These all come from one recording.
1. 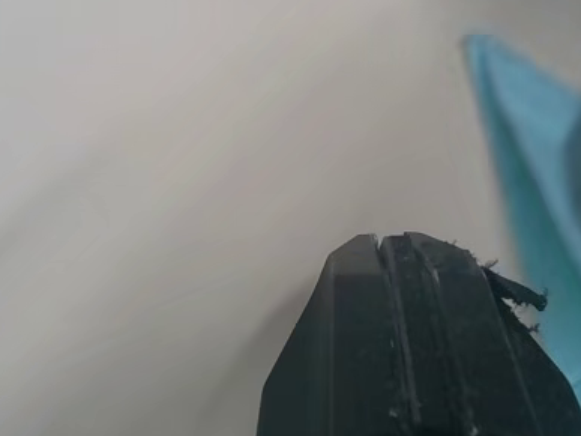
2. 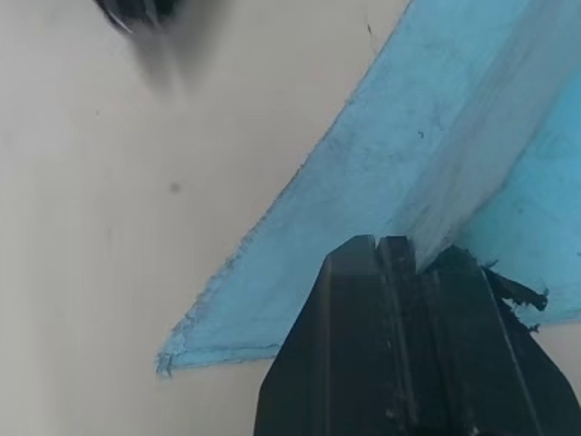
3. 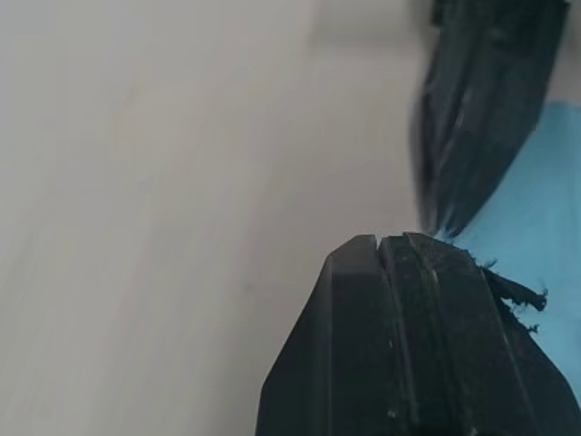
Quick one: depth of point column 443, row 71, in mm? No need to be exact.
about 141 mm
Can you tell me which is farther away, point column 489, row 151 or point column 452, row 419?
point column 489, row 151
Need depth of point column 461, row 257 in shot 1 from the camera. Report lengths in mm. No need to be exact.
about 78 mm
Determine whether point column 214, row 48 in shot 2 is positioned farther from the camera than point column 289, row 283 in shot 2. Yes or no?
yes
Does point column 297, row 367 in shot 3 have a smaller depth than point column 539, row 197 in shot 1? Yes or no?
yes
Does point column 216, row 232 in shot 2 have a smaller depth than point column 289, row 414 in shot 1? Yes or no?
no
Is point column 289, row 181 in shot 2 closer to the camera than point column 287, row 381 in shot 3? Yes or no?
no
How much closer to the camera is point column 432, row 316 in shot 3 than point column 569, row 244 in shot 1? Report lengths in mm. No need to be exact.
48 mm
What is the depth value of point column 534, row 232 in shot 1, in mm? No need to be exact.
about 119 mm
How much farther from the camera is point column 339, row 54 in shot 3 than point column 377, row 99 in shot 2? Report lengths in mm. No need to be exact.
79 mm
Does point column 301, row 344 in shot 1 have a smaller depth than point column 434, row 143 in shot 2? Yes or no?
yes
